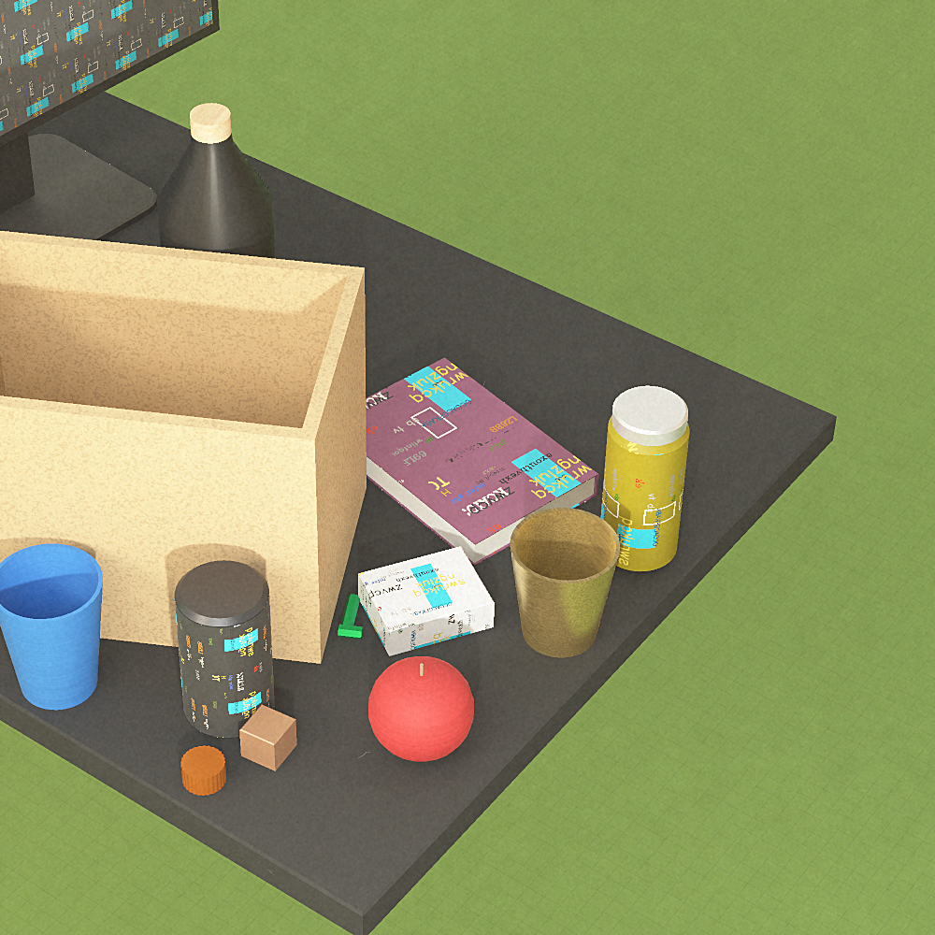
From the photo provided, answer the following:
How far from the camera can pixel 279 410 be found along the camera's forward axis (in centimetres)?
188.5

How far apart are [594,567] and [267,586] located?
0.266 metres

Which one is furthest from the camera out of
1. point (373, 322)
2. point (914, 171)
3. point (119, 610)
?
point (914, 171)

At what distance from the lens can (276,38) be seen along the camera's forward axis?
12.604 feet

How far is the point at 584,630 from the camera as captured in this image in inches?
70.21

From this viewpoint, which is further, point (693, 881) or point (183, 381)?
point (693, 881)

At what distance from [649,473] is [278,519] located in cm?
28.9

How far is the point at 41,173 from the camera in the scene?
2.244 meters

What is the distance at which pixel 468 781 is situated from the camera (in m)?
1.708

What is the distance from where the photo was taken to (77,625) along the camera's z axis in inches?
66.55

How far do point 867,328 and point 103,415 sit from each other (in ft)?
6.035

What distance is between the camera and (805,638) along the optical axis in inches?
112.47

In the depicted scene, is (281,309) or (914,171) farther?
(914,171)

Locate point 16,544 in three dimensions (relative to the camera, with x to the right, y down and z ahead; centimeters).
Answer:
(-32.9, 5.6, 175.3)

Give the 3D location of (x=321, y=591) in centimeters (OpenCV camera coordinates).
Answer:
(-10.7, 9.0, 175.3)

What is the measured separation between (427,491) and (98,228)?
0.474m

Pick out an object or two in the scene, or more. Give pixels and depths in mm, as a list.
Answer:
- box (425, 600): 1805 mm

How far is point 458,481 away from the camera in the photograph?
6.272ft
